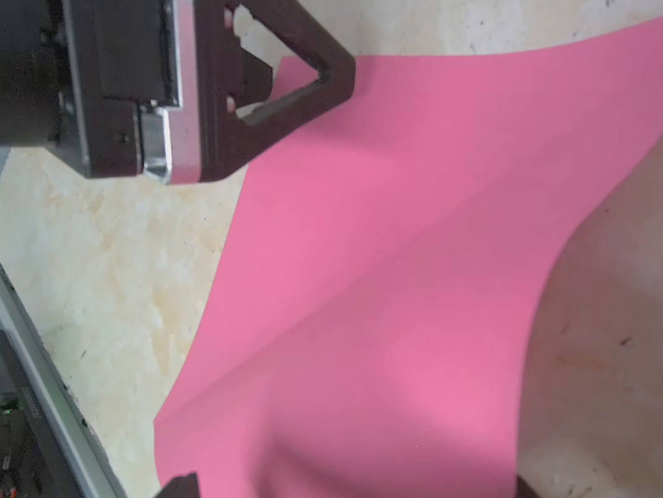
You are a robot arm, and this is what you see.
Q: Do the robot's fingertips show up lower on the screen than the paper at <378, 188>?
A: yes
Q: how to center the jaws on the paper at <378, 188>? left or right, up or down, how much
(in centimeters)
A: 1.1 right, 3.2 up
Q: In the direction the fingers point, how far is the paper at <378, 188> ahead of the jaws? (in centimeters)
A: 9.7
